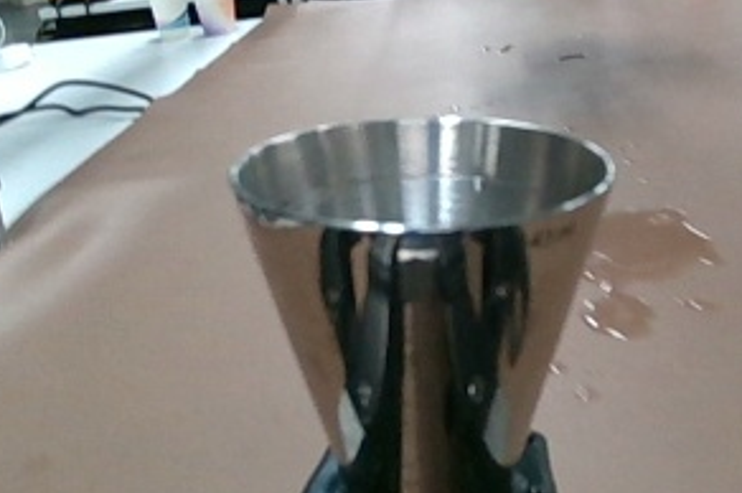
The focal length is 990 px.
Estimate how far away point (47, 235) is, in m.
0.69
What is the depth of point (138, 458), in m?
0.41
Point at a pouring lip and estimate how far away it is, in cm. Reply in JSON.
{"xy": [273, 209], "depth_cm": 11.5}
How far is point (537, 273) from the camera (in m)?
0.11
